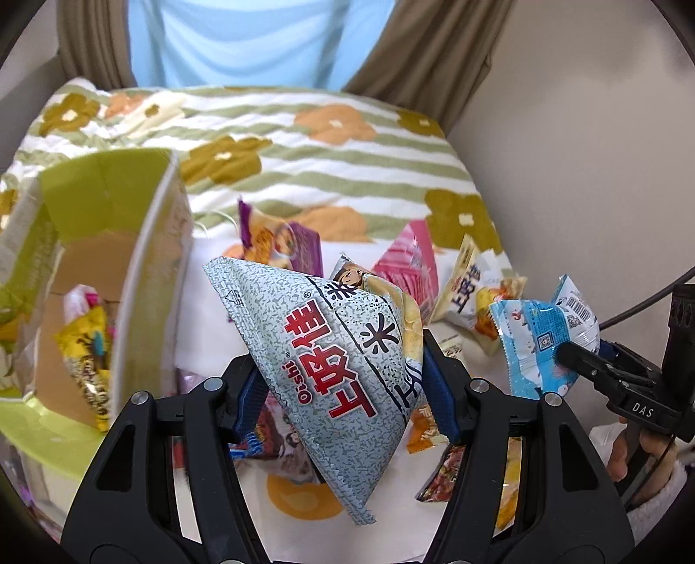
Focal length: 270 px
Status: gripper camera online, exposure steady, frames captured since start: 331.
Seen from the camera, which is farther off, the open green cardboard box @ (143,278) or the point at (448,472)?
My answer is the point at (448,472).

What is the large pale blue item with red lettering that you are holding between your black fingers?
It is a snack packet with Chinese writing on it.

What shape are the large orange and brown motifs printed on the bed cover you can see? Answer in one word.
Flower

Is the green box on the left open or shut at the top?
The green box is open at the top.

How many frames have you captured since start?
I have captured 331 frames since start.

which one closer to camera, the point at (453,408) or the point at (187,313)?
That would be the point at (453,408).

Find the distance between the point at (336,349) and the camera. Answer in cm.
Looks like 8.0 cm.

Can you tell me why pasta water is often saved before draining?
Its starch helps thicken sauces.

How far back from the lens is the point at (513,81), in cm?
Looks like 74.4 cm.

